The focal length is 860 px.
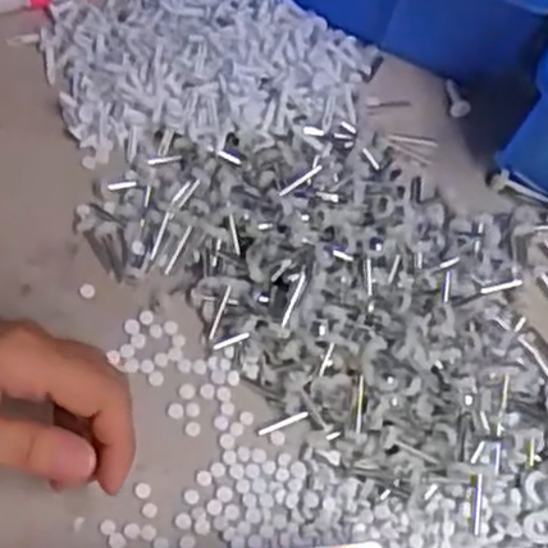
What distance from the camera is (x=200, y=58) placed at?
1.512ft

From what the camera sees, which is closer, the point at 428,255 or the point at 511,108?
the point at 428,255

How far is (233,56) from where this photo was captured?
46.1 cm

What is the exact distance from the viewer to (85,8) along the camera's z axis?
50.0 cm

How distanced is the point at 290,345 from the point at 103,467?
0.116 m

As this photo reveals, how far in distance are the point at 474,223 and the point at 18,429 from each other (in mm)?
260

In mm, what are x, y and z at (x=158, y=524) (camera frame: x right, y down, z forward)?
(-54, 118, 395)

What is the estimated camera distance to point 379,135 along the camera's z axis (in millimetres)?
491

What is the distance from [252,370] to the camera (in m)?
0.432

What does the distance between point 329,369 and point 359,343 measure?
0.019 m

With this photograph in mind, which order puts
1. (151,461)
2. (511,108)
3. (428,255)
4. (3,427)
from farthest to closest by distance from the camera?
(511,108) > (428,255) > (151,461) > (3,427)

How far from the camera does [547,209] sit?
0.489m

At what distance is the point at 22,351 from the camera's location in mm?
341

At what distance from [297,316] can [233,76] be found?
5.29 inches

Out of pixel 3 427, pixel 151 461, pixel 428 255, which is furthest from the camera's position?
pixel 428 255

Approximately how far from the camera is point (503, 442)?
427mm

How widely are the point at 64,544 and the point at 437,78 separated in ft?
1.071

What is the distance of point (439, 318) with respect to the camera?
0.434 metres

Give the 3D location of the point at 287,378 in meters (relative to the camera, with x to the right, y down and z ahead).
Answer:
(0.006, 0.051, 0.417)

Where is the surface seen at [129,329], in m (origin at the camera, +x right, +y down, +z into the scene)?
(-0.073, 0.028, 0.430)

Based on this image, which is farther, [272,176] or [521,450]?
[272,176]

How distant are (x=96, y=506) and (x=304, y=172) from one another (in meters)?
0.208

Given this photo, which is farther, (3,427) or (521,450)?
(521,450)
